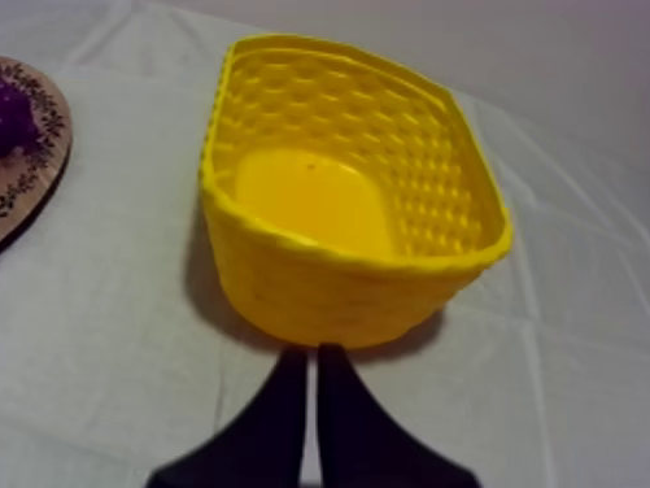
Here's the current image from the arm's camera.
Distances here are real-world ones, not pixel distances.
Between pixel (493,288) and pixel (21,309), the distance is 0.344 meters.
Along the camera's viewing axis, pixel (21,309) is 0.259 meters out.
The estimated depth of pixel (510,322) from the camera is 0.374 meters.
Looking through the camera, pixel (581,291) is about 0.429 meters away.
